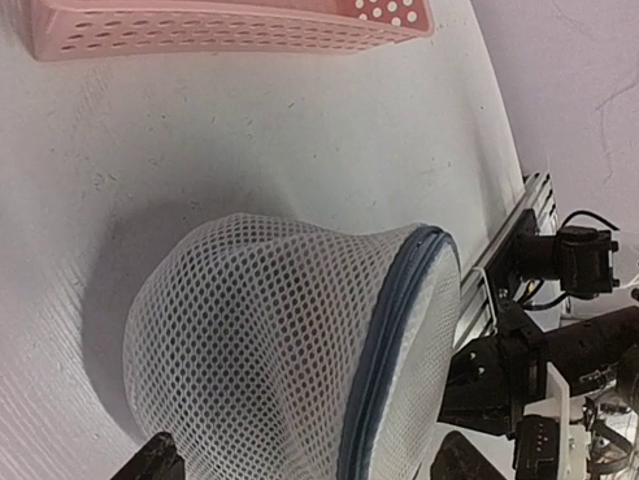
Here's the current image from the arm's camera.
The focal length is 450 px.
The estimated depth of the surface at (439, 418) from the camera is 11.3in.
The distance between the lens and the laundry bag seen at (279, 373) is 6.5in.
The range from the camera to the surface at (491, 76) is 23.5in.
